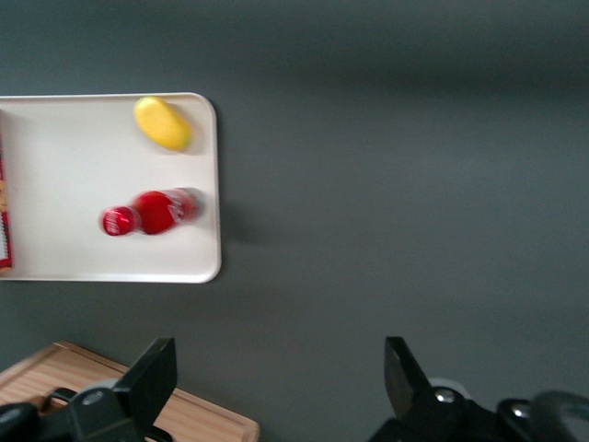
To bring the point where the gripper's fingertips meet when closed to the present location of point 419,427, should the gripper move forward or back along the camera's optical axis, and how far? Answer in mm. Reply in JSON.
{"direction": "back", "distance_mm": 75}

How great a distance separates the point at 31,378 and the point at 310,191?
44.6 cm

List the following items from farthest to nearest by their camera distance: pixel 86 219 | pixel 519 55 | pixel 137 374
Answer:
pixel 86 219
pixel 519 55
pixel 137 374

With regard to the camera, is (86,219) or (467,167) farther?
(86,219)

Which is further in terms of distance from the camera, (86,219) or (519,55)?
(86,219)

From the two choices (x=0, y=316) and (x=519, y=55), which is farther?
(x=0, y=316)

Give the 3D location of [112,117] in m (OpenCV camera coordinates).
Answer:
(-0.261, -0.146, 0.493)

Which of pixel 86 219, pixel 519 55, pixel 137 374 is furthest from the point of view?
pixel 86 219

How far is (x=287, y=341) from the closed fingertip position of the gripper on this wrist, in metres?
0.394

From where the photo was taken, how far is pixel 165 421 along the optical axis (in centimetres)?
48.2

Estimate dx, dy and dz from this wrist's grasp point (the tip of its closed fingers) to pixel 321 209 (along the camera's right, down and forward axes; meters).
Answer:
(0.042, -0.070, 0.344)

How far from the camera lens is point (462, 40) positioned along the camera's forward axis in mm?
461

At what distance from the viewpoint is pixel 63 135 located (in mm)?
500

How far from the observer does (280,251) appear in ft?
1.675

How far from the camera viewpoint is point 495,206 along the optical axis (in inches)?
19.21

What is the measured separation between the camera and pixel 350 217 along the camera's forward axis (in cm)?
49.9

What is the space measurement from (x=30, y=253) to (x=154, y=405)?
538 millimetres

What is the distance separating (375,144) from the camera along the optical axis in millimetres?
484

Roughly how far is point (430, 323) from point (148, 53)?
1.801ft

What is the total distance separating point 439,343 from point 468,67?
0.386 meters

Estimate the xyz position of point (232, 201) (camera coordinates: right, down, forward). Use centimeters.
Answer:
(-9.4, -2.9, 50.4)

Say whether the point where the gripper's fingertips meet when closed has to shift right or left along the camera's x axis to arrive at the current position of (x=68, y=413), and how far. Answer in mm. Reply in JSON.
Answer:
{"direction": "left", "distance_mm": 51}

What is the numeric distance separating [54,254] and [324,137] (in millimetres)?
434

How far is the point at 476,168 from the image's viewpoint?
48.2cm

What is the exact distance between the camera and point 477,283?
50.4 cm

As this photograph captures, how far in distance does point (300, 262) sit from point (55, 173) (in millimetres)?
377

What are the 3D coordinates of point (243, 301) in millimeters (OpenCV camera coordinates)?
(-82, 118, 523)
